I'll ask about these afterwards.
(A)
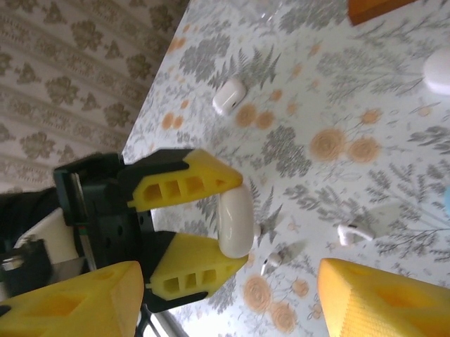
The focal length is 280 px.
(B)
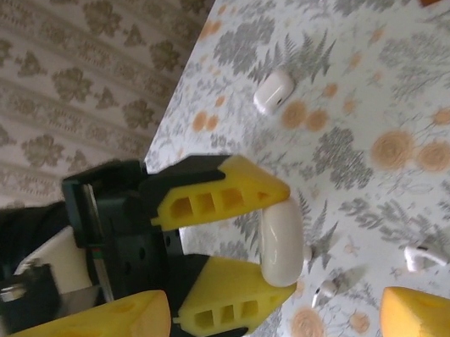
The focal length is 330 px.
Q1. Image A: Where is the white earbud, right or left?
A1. right

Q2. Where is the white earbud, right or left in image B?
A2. right

